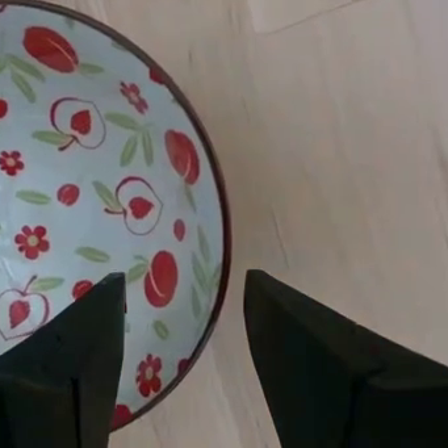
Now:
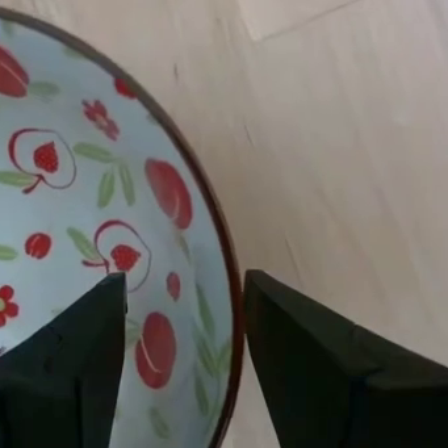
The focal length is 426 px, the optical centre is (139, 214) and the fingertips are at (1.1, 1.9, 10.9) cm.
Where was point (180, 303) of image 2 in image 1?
[183, 242]
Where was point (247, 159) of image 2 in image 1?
[244, 133]
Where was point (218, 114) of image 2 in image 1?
[222, 94]
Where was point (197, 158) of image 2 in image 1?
[204, 129]
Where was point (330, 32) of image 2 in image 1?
[321, 31]
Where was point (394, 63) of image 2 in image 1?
[372, 62]
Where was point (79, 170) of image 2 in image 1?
[108, 134]
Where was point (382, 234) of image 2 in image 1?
[348, 203]
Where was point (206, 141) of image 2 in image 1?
[212, 116]
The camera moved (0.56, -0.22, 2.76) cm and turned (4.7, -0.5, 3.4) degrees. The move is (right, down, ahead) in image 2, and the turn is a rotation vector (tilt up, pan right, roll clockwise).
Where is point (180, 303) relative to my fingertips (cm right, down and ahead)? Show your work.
In image 1: (183, 242)
Lens distortion: small
Corrected for the turn = (183, 242) rotated by (-4.7, 0.5, -3.4) degrees = (190, 275)
Parallax in y = 275 - 303 = -28 px
Pixels from centre = 275 - 214 = 61 px
Depth = (focal length · move down - pixels from centre · move ahead) / parallax = (426 · (-0.22) - 61 · 2.76) / (-28) = (-93.72 - 168.36) / (-28) = -262.08 / (-28) = 9.4 cm
Right of the camera = (x - centre x) · depth / focal length = (180 - 139) · 9.4 / 426 = 0.9 cm
Down from the camera = (y - centre y) · depth / focal length = (303 - 214) · 9.4 / 426 = 2.0 cm
Offset = (right, down, depth) - fingertips = (0.9, 2.0, 9.4) - (1.1, 1.9, 10.9) = (-0.2, 0.1, -1.5) cm
Between the fingers? yes
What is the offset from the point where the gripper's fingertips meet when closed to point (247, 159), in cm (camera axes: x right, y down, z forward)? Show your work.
In image 1: (244, 133)
Lens distortion: small
Corrected for the turn = (244, 133) rotated by (-4.7, 0.5, -3.4) degrees = (243, 162)
Parallax in x = 243 - 247 = -4 px, too small to triangulate
Depth by eye ≈ 12.0 cm
Right of the camera = (x - centre x) · depth / focal length = (247 - 139) · 12.0 / 426 = 3.0 cm
Down from the camera = (y - centre y) · depth / focal length = (159 - 214) · 12.0 / 426 = -1.5 cm
Offset = (right, down, depth) - fingertips = (3.0, -1.5, 12.0) - (1.1, 1.9, 10.9) = (1.9, -3.4, 1.1) cm
Between the fingers? no
